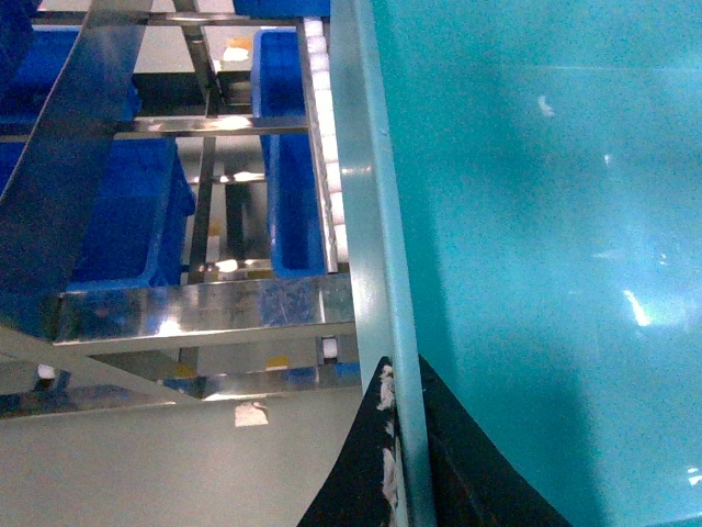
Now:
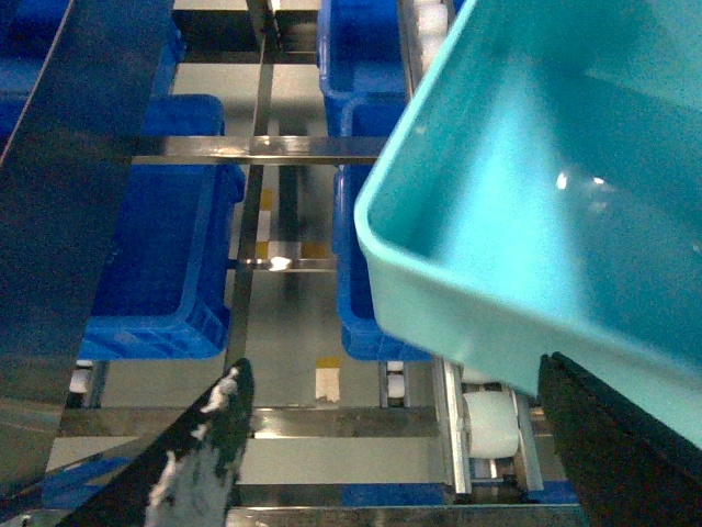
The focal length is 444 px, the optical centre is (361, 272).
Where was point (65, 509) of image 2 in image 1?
[86, 296]
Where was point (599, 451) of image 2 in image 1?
on the gripper
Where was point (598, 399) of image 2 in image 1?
on the gripper
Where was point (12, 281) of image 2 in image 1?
[52, 169]
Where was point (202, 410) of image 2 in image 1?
on the gripper
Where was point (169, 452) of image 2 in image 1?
on the gripper
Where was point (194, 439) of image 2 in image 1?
on the gripper
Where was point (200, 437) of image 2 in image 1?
on the gripper
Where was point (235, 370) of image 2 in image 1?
on the gripper
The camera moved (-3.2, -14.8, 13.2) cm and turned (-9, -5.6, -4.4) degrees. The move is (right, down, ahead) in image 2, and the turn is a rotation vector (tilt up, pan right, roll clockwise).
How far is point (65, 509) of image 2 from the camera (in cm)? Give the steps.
Match in image 1: (86, 296)
Lens distortion: small
With the camera's turn undone = (86, 296) rotated by (9, 5.6, 4.4) degrees = (143, 208)
Parallax in y = 208 - 509 = -301 px
Pixels from centre = 208 - 272 = -64 px
Depth = (focal length * move down - pixels from centre * move ahead) / parallax = (444 * (-14.8) - (-64) * 13.2) / (-301) = (-6571.2 - (-844.8)) / (-301) = -5726.4 / (-301) = 19.0 cm
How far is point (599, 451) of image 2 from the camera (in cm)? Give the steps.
Match in image 1: it moves with the camera, so can't triangulate
Depth ~ 8.1 cm
